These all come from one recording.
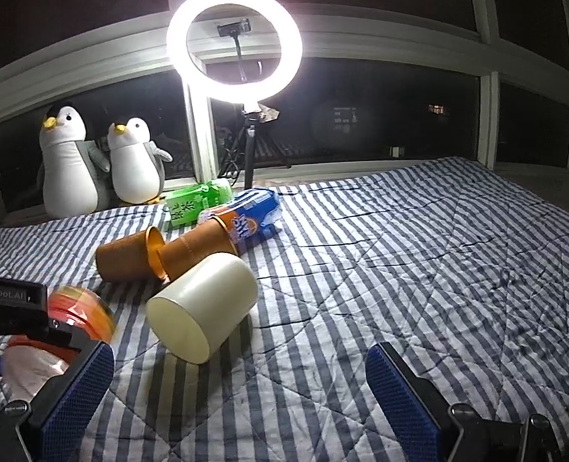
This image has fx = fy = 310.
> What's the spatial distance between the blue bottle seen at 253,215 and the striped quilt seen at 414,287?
about 25.3 cm
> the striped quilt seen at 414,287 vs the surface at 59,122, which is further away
the surface at 59,122
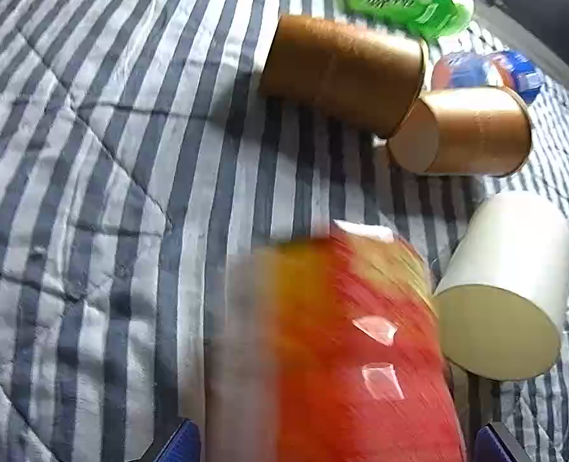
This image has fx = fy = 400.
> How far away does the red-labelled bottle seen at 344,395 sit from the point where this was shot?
about 9.6 cm
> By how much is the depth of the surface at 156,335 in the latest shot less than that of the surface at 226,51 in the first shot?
48.1 cm
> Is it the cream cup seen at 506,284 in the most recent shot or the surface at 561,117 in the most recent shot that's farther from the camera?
the surface at 561,117 in the most recent shot
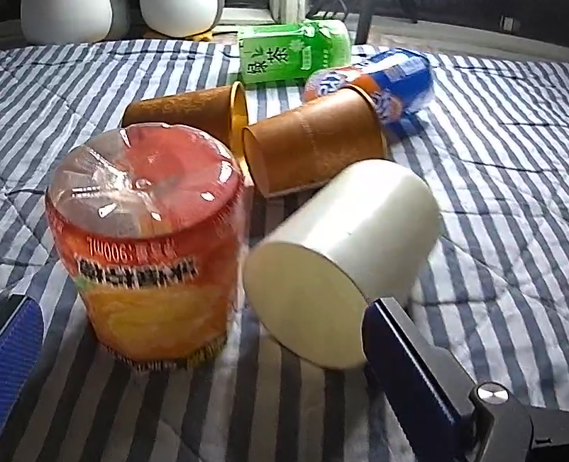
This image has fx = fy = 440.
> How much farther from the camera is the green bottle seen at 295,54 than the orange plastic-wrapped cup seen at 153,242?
about 29.4 cm
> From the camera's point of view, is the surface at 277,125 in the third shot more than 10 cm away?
yes
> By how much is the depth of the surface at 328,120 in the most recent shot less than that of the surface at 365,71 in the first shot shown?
48.7 cm
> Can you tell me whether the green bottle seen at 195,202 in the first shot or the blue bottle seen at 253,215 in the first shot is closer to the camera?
the blue bottle
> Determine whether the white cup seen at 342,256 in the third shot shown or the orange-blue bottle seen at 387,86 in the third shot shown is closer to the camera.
the white cup
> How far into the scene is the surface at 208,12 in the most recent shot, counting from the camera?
about 58.2 cm
